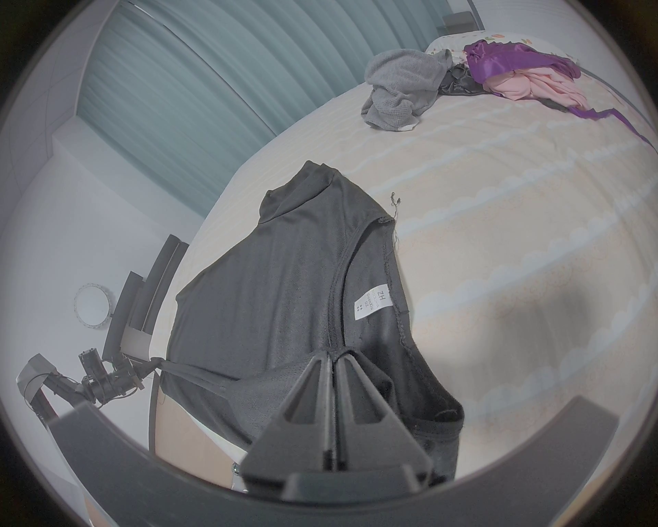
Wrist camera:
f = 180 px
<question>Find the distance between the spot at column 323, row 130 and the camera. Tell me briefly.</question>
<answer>The depth of the spot at column 323, row 130 is 19.2 in.</answer>
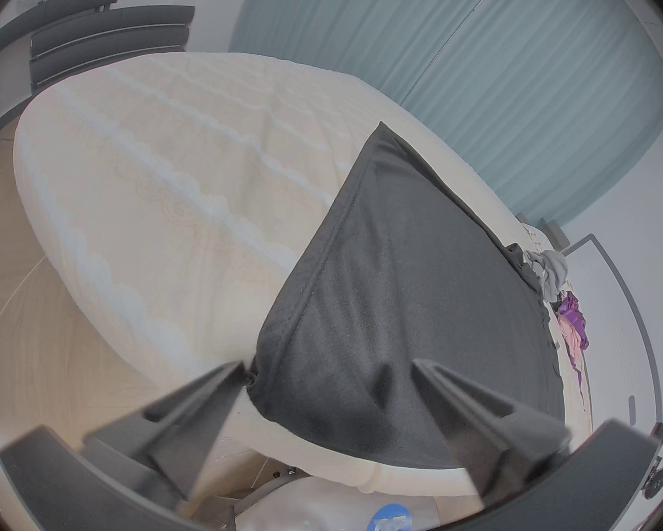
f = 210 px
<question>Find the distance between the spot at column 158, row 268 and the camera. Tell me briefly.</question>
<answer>The depth of the spot at column 158, row 268 is 3.5 in.</answer>
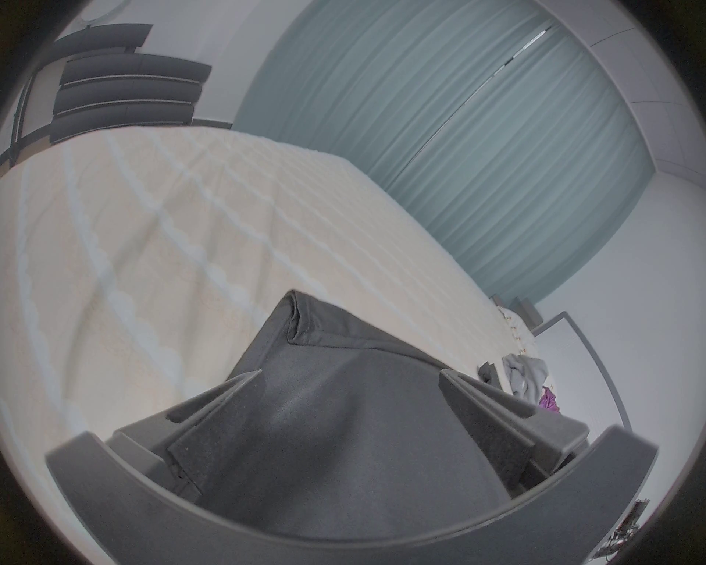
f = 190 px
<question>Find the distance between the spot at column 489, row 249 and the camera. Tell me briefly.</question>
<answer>The depth of the spot at column 489, row 249 is 52.4 in.</answer>
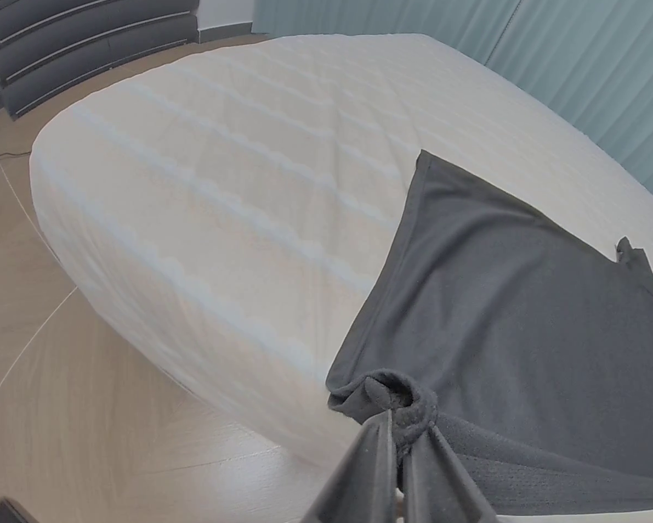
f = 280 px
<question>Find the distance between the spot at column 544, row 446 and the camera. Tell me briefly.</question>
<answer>The depth of the spot at column 544, row 446 is 6.0 in.</answer>
